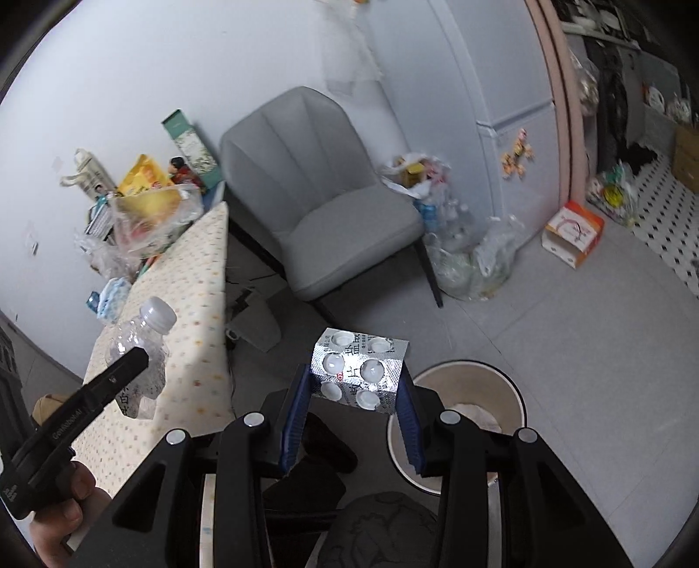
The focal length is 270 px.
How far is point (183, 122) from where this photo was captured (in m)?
0.663

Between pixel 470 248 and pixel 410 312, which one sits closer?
pixel 470 248

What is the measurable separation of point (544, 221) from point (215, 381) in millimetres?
1246

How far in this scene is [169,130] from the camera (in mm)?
657

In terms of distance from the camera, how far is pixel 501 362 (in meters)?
0.773

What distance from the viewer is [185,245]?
1.744 ft

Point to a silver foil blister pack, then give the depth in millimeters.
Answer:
[358,371], 106 millimeters

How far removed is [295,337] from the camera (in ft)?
4.117

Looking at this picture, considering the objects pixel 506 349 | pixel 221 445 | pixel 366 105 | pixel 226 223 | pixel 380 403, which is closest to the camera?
pixel 221 445

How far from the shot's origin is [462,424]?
7.0 cm

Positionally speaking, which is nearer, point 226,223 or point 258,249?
point 226,223

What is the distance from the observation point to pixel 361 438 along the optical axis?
0.845m

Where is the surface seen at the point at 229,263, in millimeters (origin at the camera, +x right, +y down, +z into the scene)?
(-585, -177, 1210)

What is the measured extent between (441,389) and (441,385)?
20 millimetres

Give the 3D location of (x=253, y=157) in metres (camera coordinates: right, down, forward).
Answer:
(-0.342, -0.508, 0.817)

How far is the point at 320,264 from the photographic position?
2.476 ft

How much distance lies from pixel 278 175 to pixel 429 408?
96.8 centimetres

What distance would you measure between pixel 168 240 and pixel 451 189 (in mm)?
1006
